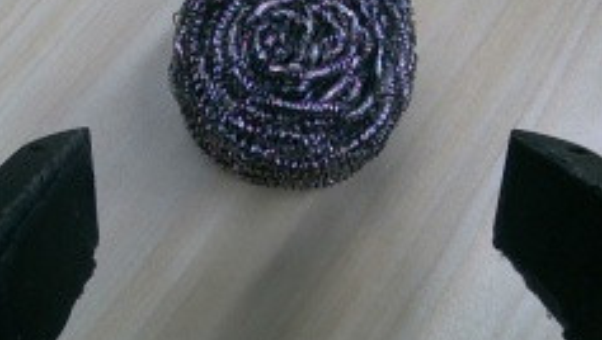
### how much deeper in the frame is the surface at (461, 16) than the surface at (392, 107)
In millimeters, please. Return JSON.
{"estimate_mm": 47}

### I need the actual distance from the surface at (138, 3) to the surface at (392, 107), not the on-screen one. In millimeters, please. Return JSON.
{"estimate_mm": 87}

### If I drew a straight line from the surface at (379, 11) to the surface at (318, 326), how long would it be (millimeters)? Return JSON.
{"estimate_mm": 79}

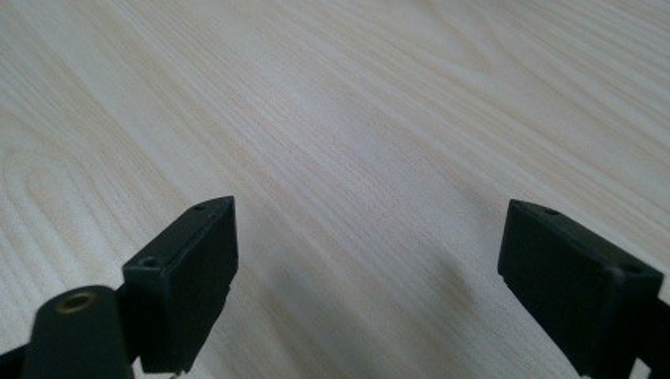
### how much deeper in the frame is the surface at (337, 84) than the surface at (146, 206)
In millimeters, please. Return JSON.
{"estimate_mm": 24}

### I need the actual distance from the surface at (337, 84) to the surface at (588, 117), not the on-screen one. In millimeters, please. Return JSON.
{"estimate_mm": 111}

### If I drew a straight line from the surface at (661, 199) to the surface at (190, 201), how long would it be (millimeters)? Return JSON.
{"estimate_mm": 184}

